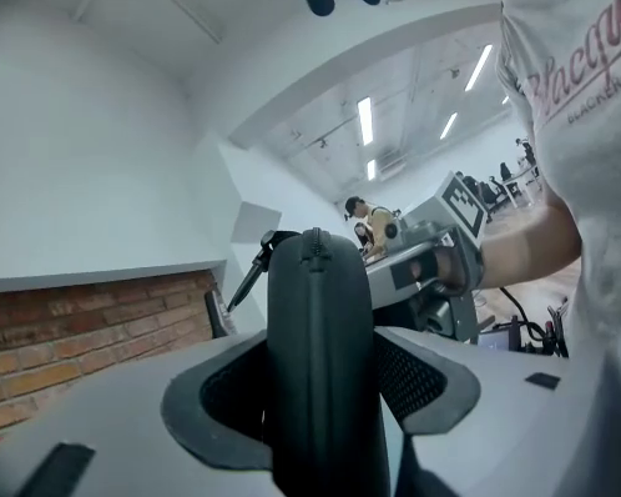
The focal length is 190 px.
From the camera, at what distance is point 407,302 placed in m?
0.134

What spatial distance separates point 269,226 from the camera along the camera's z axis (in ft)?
4.026

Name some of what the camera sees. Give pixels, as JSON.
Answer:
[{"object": "black glasses case", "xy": [318, 329]}]

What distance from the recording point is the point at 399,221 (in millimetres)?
173

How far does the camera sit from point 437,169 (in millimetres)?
3741

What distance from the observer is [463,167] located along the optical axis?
3444mm
